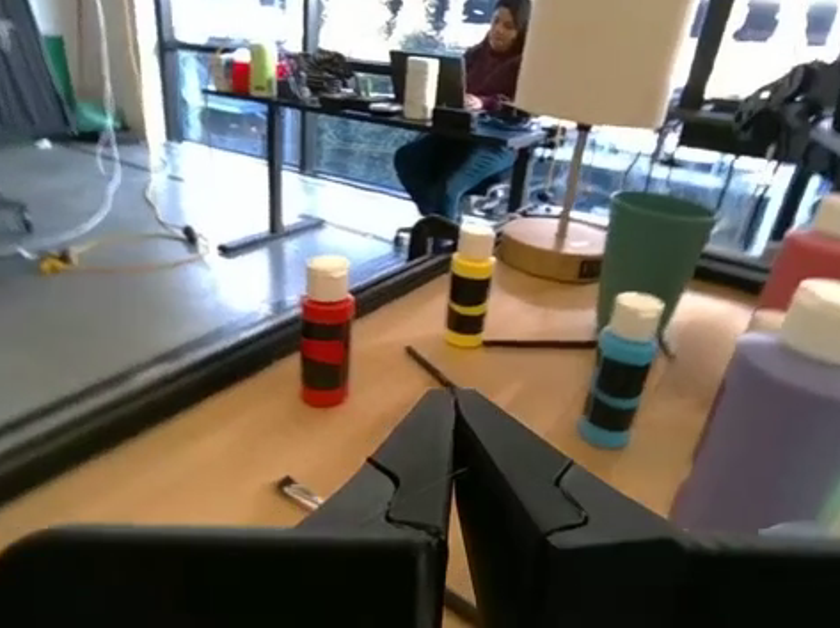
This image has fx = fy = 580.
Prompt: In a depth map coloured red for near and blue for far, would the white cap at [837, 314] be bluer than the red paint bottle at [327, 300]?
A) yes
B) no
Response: B

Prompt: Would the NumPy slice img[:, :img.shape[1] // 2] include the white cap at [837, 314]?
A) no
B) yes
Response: A

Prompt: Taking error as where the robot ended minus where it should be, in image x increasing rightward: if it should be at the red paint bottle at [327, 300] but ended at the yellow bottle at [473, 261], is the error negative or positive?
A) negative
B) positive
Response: B

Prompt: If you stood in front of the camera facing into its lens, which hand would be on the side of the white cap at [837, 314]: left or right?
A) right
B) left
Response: B

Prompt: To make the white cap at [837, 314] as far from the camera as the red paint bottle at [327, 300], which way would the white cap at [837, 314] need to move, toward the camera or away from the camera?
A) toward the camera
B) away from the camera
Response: B

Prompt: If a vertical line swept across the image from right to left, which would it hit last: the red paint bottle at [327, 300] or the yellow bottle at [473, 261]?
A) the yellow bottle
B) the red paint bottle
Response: B

